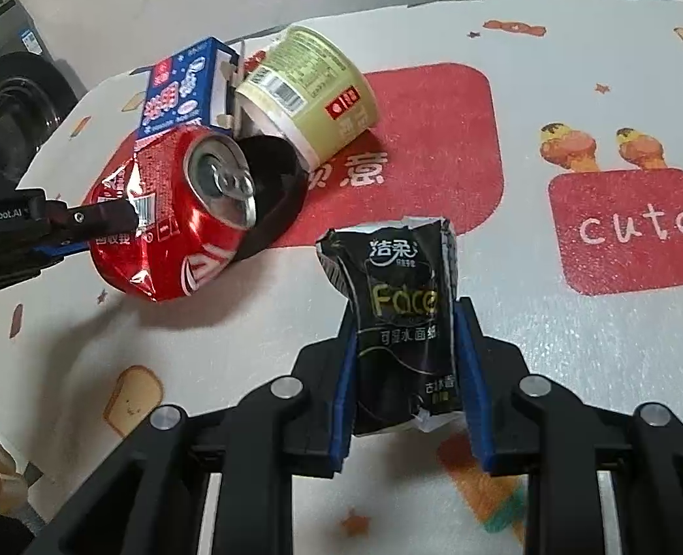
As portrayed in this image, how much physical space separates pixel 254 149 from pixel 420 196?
119 mm

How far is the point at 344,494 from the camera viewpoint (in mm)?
147

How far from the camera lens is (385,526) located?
0.135m

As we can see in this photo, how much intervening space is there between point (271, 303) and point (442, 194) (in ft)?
0.355

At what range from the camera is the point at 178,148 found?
0.184m

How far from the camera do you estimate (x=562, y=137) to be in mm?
204

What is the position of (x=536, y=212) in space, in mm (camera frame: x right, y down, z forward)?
(98, -31, 184)

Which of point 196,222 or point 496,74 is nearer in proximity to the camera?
point 196,222

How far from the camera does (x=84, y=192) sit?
1.162 ft

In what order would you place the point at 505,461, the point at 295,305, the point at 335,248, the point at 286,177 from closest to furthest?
the point at 505,461, the point at 335,248, the point at 295,305, the point at 286,177

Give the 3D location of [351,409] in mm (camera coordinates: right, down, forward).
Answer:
(2, 31, 92)

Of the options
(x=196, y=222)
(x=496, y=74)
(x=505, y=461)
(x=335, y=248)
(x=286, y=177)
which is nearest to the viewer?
(x=505, y=461)

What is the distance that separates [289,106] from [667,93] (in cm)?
26.2

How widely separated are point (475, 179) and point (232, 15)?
3.538 ft

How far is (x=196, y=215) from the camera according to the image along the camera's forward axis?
18.1 cm

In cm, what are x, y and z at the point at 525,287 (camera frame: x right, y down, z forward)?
(8.2, 0.6, 16.7)

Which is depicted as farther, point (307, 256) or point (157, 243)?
point (307, 256)

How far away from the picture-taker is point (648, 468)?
5.0 centimetres

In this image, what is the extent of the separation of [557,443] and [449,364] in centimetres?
4.9

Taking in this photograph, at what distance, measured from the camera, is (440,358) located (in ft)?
0.360

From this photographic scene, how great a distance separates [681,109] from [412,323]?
0.828ft

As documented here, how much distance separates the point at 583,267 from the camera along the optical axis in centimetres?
16.0
